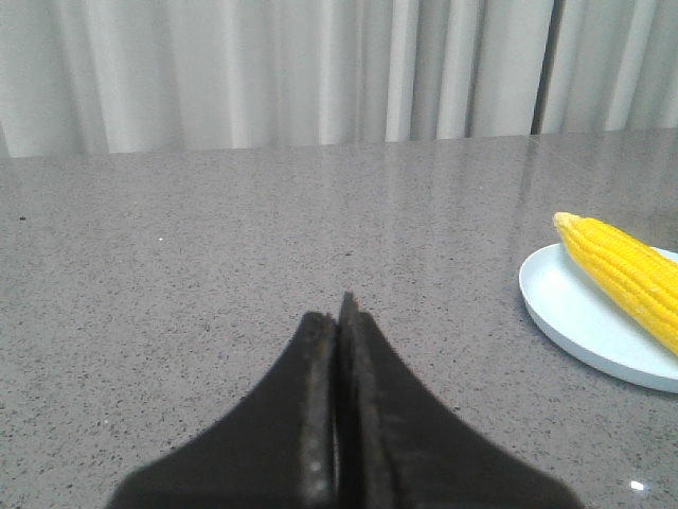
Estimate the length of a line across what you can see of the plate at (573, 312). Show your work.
Real span ~ 14.1 cm
Edge pixels: (525, 261), (657, 390)
Span in pixels = sqrt((657 - 525)**2 + (390 - 261)**2) = 185 px
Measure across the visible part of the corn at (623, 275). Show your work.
Real span ~ 4.8 cm
Edge pixels: (608, 294), (648, 247)
Span in pixels = sqrt((648 - 608)**2 + (294 - 247)**2) = 62 px
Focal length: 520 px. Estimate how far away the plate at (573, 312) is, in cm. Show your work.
Distance = focal length * real span / span in pixels = 520 * 14.1 / 185 = 39.6 cm
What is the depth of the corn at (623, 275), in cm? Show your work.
Distance = focal length * real span / span in pixels = 520 * 4.8 / 62 = 40.3 cm
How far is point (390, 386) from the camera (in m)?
0.086
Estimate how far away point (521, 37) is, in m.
0.787
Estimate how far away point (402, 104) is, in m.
0.797
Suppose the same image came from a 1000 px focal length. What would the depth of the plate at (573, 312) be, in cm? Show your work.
Distance = focal length * real span / span in pixels = 1000 * 14.1 / 185 = 76.2 cm
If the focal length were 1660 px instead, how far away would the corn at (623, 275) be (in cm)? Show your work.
Distance = focal length * real span / span in pixels = 1660 * 4.8 / 62 = 128.5 cm
